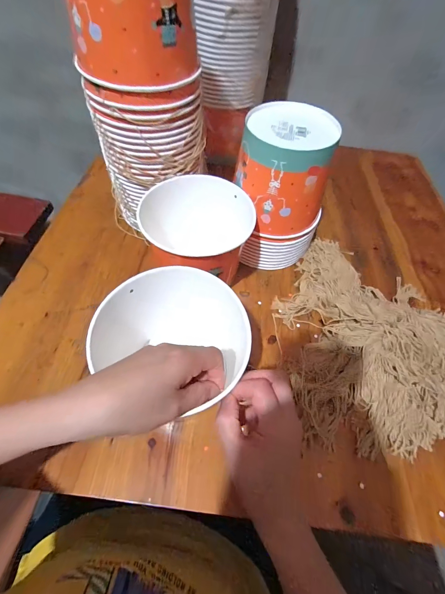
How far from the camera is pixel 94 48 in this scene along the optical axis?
1.027 ft

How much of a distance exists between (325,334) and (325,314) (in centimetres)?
4.5

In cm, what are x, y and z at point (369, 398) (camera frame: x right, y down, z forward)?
(20.2, 14.0, 37.4)

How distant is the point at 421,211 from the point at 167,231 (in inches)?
22.84

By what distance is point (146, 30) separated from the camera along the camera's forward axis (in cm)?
29.9

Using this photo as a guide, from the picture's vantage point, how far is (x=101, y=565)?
0.245m

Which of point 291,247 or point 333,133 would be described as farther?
point 291,247

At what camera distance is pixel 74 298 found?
0.457m

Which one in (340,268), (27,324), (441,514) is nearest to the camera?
(441,514)

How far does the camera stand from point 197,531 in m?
0.320

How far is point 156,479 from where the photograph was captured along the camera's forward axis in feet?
1.065

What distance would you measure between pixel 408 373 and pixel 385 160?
25.31 inches

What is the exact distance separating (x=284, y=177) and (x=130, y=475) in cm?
42.2

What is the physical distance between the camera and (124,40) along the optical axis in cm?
30.1

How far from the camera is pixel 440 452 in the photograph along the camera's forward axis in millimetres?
354

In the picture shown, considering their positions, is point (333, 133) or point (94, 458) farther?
point (333, 133)

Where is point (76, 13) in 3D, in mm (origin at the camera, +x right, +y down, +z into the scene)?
(-159, -309, 298)

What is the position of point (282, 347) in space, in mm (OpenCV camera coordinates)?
(92, 78, 424)

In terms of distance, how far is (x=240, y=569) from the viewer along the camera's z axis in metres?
0.300

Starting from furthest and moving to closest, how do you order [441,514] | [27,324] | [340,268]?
[340,268] > [27,324] > [441,514]

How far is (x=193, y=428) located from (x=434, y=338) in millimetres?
371

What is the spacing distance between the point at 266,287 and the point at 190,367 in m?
0.286

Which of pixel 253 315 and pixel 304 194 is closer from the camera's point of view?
pixel 304 194
